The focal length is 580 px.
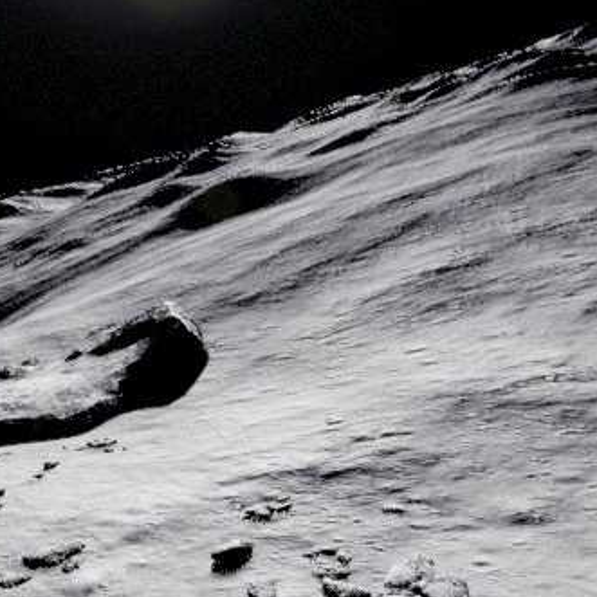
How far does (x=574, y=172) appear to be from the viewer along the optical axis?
72.9 meters

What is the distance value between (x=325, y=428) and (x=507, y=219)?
4323 centimetres

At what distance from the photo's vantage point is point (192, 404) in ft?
126

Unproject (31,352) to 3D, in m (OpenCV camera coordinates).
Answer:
(-32.41, 6.68, 66.57)

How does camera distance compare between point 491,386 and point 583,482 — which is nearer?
point 583,482

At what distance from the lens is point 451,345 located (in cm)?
3712

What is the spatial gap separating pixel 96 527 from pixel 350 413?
1354 centimetres

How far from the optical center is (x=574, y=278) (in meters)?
43.2

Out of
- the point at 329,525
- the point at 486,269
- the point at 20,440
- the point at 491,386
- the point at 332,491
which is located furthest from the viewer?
the point at 486,269

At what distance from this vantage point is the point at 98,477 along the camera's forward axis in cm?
2603

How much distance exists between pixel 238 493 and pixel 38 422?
67.5ft

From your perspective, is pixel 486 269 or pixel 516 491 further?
pixel 486 269

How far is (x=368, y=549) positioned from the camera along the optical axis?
18.1 m

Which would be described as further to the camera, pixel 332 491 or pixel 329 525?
pixel 332 491

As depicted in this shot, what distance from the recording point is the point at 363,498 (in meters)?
21.2

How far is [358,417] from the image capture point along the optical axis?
28563 millimetres

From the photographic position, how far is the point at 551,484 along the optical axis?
20626mm

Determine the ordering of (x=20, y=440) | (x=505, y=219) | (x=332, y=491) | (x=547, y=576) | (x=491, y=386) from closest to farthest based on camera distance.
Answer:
(x=547, y=576)
(x=332, y=491)
(x=491, y=386)
(x=20, y=440)
(x=505, y=219)

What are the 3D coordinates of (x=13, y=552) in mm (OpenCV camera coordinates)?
(-9993, 8933, 19043)

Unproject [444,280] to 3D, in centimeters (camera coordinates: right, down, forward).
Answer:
(1241, -143, 5194)

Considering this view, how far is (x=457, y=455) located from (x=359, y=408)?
721 centimetres

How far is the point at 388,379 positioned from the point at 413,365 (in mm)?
2406

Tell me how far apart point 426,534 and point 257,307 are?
46812 mm
